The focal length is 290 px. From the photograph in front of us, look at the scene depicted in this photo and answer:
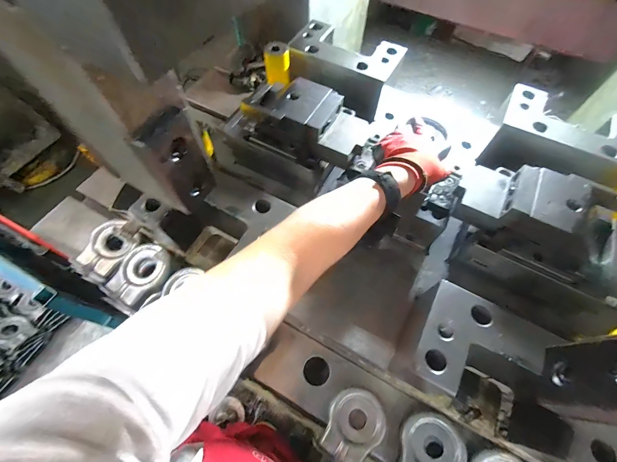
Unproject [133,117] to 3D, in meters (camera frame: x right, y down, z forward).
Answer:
(-0.124, -0.081, 0.204)

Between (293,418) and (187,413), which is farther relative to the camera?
(293,418)

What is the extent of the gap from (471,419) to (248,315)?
49.1 centimetres

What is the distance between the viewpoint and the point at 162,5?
0.187m

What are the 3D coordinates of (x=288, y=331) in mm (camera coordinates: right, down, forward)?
(-39, 197, 564)

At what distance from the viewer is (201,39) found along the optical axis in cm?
23.3

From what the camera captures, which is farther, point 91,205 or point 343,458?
point 91,205

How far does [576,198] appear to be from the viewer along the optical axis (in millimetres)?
410

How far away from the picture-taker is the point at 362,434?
1.579 ft

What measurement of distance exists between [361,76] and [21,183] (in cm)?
207.6

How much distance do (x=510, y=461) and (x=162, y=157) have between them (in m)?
0.631

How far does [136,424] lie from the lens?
147 millimetres

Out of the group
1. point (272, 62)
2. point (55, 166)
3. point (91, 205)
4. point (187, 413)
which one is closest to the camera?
point (187, 413)

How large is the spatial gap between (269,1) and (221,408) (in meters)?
0.972

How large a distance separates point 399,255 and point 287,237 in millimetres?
301

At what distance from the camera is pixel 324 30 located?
2.177ft

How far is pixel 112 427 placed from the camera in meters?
0.142

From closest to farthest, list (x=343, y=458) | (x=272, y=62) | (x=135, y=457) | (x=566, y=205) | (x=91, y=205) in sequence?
(x=135, y=457)
(x=566, y=205)
(x=343, y=458)
(x=272, y=62)
(x=91, y=205)

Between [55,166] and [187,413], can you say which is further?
[55,166]

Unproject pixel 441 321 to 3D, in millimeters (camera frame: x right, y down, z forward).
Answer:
(174, 118, 376)

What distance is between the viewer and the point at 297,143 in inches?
20.59

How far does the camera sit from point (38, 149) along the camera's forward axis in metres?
1.737

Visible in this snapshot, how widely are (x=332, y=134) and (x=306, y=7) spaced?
20.02 inches
